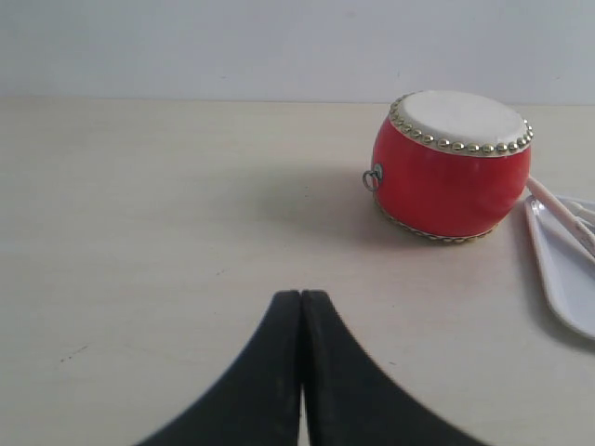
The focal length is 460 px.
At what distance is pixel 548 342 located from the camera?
338 millimetres

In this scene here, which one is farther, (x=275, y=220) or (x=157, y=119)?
(x=157, y=119)

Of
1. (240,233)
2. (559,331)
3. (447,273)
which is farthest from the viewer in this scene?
(240,233)

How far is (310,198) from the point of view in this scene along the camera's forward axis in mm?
474

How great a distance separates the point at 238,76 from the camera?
2.144ft

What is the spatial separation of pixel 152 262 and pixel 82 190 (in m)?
0.14

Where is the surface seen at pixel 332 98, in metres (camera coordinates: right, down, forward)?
(0.055, -0.155, 0.688)

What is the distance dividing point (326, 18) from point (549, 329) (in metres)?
0.46

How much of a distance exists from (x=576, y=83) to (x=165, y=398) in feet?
2.40

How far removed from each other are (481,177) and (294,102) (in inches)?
14.40

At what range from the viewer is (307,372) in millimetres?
98

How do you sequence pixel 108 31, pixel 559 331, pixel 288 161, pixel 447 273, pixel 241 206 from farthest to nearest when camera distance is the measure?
1. pixel 108 31
2. pixel 288 161
3. pixel 241 206
4. pixel 447 273
5. pixel 559 331

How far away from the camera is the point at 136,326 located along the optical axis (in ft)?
1.08

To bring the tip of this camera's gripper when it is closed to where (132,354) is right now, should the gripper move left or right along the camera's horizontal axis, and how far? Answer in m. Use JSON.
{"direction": "left", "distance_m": 0.112}

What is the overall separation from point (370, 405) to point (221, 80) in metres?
0.63

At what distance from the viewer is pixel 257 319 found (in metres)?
0.34

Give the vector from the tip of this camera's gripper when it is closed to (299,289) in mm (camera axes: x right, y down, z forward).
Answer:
(1, 38, 248)

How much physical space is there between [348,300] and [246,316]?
8.0cm

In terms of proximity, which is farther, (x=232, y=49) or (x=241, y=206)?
(x=232, y=49)

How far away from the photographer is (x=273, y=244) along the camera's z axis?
16.15 inches

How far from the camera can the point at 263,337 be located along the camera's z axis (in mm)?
91

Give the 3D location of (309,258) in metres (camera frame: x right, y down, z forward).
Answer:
(0.011, 0.049, 0.398)

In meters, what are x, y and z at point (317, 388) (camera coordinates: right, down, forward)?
(0.004, 0.031, 0.076)

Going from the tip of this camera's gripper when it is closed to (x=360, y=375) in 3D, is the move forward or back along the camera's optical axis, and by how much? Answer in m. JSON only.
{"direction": "back", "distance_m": 0.042}

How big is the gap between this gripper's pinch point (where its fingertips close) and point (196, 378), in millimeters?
207

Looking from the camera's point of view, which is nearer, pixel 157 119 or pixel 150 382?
pixel 150 382

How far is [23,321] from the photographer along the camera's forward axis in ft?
1.07
